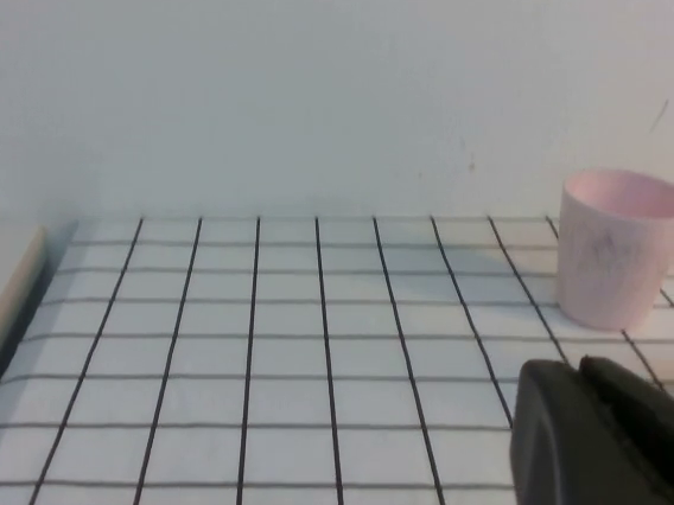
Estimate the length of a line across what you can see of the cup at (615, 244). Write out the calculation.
Real span ≈ 10.5 cm
Opposite edges: (613, 329), (618, 170)
Span in pixels = √((618 - 613)² + (329 - 170)²) = 159 px
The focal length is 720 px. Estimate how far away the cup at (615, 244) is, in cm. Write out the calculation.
Distance = focal length · real span / span in pixels = 720 · 10.5 / 159 = 47.5 cm
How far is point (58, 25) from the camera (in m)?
0.496
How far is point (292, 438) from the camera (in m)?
0.368
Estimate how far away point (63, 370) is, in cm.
41.4
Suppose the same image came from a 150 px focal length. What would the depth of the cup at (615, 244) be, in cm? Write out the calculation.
Distance = focal length · real span / span in pixels = 150 · 10.5 / 159 = 9.9 cm
